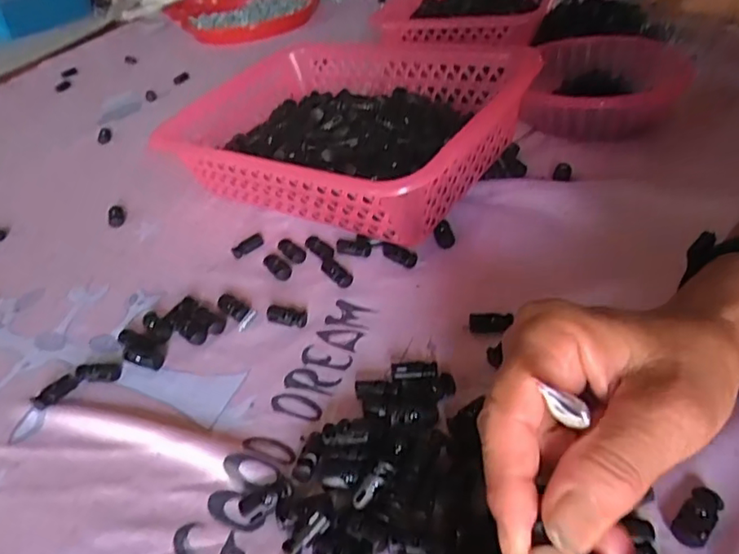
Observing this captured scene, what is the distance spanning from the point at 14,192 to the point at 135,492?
439 millimetres

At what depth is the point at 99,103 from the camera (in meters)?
0.803

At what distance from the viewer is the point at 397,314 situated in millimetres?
398

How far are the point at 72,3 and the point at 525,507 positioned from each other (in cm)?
141.8

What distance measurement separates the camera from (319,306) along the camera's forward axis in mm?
410

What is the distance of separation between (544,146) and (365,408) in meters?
0.331

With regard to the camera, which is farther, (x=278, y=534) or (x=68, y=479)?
(x=68, y=479)

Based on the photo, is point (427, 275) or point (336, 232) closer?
point (427, 275)

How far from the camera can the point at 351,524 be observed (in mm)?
276

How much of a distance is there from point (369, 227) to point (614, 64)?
1.153ft

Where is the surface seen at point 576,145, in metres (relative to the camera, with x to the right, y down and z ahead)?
(0.187, -0.119, 0.525)

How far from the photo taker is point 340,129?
0.480 m

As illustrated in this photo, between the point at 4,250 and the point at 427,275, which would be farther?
the point at 4,250

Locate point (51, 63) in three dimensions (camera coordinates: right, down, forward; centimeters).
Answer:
(-52.0, -35.0, 95.1)

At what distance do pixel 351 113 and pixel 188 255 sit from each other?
18.1 cm

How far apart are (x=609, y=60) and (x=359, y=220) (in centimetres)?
35.2

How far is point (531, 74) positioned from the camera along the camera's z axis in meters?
0.443

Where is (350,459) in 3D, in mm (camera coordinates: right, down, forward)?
(-10, 95, 303)

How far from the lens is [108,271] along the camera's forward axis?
480mm

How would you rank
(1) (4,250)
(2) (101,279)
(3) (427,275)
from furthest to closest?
1. (1) (4,250)
2. (2) (101,279)
3. (3) (427,275)

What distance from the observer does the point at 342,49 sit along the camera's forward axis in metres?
0.566

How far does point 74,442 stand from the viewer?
34.4cm

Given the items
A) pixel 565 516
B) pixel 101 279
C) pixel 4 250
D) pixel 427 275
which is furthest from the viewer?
pixel 4 250
